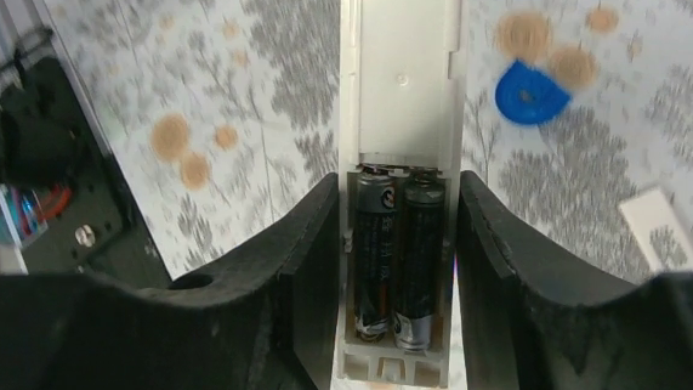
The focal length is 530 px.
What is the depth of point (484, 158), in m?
0.371
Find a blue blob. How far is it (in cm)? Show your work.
Location: (530, 95)
Edges: (502, 76), (552, 118)
Apparent size = sqrt((552 - 502)^2 + (118 - 76)^2) = 65 px
Physical size ≈ 4.6 cm
Depth = focal length * physical size / apparent size = 530 * 4.6 / 65 = 37.5 cm
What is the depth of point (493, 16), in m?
0.388
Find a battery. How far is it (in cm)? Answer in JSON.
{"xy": [376, 186], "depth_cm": 12.1}
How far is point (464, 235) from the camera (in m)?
0.117
